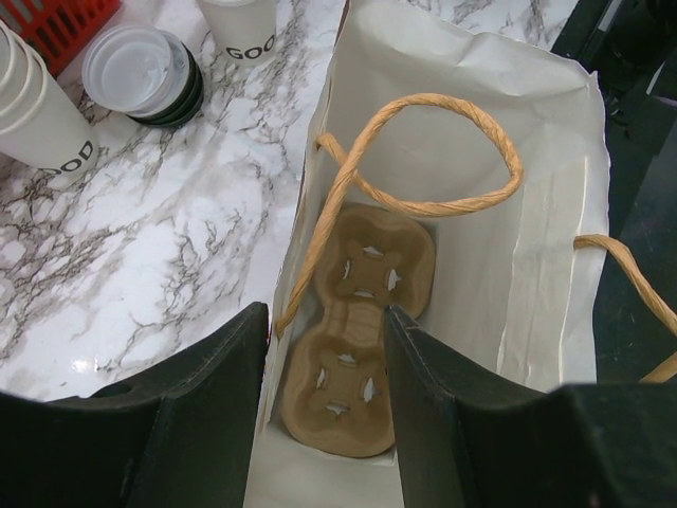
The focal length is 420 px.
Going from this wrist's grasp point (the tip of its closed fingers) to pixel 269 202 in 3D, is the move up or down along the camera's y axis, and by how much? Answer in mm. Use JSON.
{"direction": "up", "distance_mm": 77}

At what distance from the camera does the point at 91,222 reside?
41.3cm

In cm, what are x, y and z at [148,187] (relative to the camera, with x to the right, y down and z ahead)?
(-19.9, -7.3, 42.5)

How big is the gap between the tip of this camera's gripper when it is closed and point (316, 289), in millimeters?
224

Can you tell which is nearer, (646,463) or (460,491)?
(646,463)

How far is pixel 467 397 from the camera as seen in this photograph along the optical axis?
0.07m

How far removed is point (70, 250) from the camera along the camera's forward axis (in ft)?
1.33

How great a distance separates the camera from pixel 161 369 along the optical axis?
0.283 feet

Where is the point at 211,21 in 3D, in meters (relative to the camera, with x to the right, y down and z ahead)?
(-0.126, -0.229, 0.396)

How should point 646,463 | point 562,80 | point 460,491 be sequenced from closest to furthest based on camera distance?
1. point 646,463
2. point 460,491
3. point 562,80

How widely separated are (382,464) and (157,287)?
10.62 inches

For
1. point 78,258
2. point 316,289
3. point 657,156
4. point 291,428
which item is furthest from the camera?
point 657,156

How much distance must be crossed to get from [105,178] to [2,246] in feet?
0.38

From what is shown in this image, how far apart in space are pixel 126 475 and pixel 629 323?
1.609 feet

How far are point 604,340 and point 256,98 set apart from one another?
1.459ft

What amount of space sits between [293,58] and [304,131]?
0.09 meters

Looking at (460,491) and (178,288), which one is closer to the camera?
(460,491)

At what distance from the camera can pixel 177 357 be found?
0.307 feet

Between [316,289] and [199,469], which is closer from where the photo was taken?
[199,469]

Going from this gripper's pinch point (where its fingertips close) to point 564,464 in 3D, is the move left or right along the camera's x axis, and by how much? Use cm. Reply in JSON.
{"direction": "right", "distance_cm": 2.5}

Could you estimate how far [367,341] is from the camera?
1.220 ft

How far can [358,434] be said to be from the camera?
351 mm

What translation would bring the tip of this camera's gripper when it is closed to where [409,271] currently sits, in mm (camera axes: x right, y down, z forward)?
(72, -7, 249)

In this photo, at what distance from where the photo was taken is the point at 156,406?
2.37 inches

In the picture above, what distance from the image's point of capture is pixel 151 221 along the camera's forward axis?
0.42 m

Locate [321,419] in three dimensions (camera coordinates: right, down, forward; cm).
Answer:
(-1.8, 13.9, 35.7)

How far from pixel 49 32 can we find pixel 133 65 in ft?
0.28
